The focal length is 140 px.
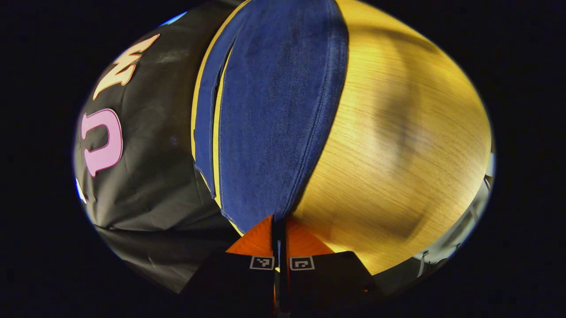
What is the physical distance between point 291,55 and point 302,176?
0.119 m

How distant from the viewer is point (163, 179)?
614 millimetres

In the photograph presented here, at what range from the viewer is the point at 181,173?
0.707m

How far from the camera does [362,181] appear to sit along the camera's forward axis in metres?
0.078

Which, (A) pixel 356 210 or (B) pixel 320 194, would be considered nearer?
(A) pixel 356 210

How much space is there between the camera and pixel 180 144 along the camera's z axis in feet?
2.126

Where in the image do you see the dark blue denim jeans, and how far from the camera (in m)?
(274, 115), 0.120 m

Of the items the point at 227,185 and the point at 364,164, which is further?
the point at 227,185

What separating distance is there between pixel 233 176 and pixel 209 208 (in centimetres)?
97.3

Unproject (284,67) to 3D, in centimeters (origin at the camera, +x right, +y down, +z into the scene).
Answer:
(0.2, -9.3, 9.7)

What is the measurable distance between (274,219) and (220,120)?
195 millimetres

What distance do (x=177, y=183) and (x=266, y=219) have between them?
0.865 meters

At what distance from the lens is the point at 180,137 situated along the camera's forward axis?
63.4cm

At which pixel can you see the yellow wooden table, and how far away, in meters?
(398,145), 0.057 meters

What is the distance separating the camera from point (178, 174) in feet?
2.282

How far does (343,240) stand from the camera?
92 millimetres

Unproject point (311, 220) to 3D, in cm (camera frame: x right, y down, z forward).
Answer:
(2.6, 6.0, 11.5)

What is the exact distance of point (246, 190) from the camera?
18.6 cm

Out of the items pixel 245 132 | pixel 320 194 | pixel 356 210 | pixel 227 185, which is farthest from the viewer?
pixel 227 185
